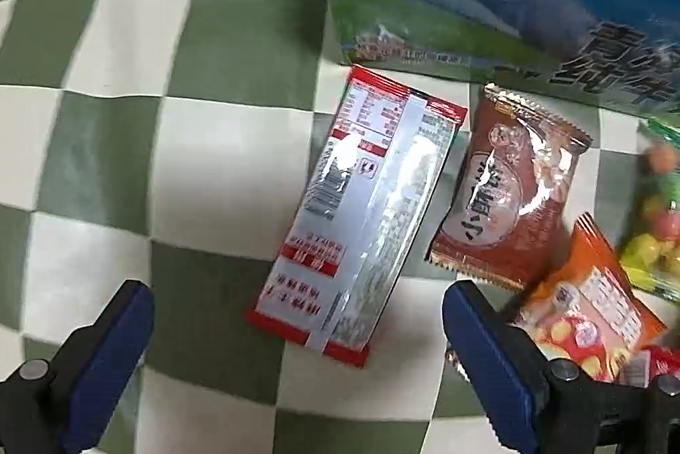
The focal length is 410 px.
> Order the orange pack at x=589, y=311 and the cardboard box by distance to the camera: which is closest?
the cardboard box
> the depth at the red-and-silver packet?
approximately 16.6 centimeters
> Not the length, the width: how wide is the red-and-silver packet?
approximately 4.9 centimeters
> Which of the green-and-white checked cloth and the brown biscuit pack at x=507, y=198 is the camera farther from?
the green-and-white checked cloth
